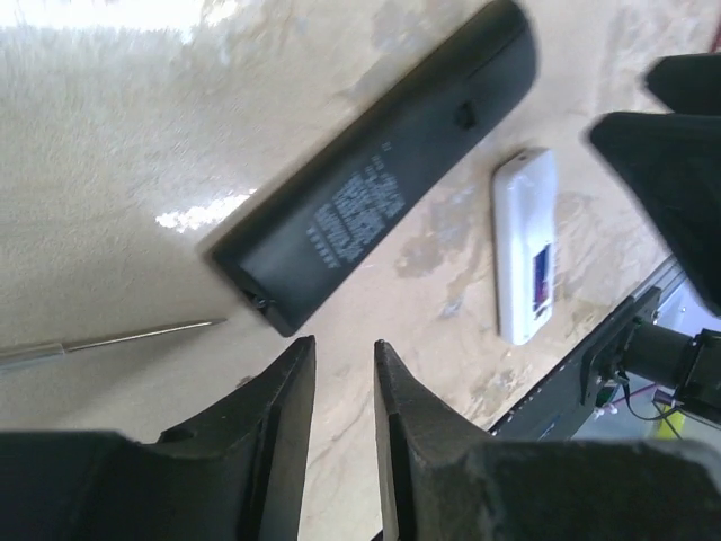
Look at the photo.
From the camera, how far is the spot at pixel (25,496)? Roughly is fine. 0.03 metres.
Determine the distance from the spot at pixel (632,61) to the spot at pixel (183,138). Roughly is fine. 0.35 metres.
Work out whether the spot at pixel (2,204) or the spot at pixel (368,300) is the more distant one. The spot at pixel (368,300).
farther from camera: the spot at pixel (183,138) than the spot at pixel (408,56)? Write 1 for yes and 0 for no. 0
